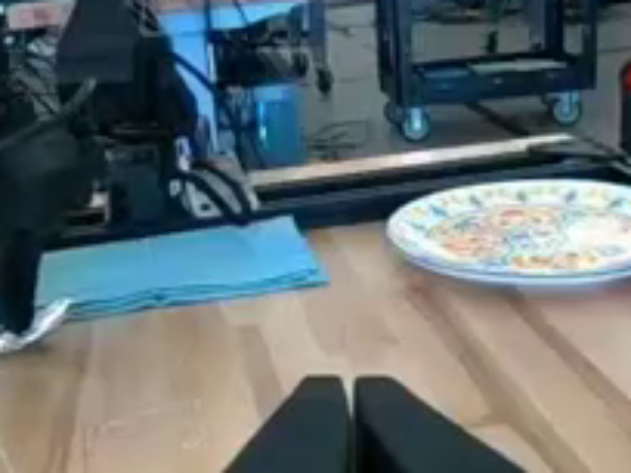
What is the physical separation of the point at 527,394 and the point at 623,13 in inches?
165.96

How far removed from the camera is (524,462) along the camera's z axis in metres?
0.44

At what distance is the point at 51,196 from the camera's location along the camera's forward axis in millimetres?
529

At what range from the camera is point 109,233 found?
749 mm

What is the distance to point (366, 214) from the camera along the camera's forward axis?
78.2 centimetres

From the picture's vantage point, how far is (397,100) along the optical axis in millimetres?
3468

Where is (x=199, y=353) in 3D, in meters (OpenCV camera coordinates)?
(-0.067, 0.068, 0.571)

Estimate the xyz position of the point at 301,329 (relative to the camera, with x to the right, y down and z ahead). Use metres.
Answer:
(-0.009, 0.055, 0.595)

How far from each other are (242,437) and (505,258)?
24.4cm

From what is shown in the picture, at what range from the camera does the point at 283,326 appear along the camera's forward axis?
1.973ft

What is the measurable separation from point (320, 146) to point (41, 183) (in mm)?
2791

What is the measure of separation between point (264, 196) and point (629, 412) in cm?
40.0

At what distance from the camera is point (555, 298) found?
0.61 meters

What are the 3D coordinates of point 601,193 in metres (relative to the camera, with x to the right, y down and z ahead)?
(0.201, -0.030, 0.722)

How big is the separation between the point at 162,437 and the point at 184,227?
30.2cm

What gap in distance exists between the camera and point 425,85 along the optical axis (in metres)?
3.45

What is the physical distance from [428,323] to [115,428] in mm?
198

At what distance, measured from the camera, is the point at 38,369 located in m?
0.57
